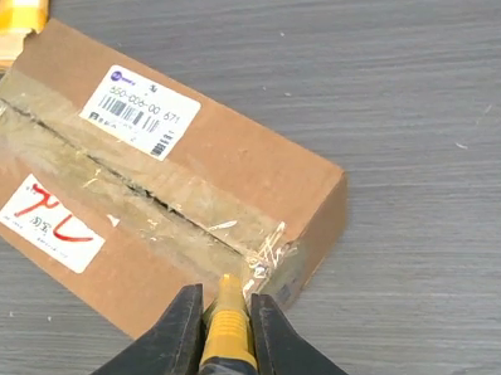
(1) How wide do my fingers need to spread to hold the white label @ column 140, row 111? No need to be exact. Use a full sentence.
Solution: The white label @ column 140, row 111 is approximately 4 cm in width.
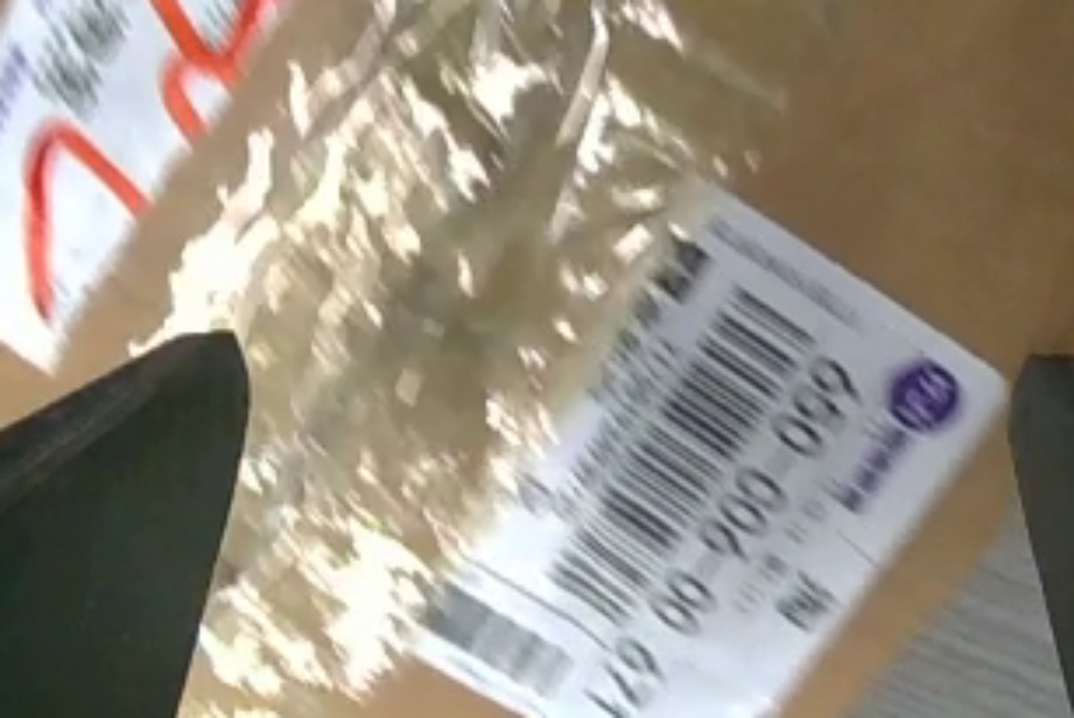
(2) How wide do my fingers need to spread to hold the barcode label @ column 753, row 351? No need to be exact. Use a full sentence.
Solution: The barcode label @ column 753, row 351 is approximately 1 cm in width.
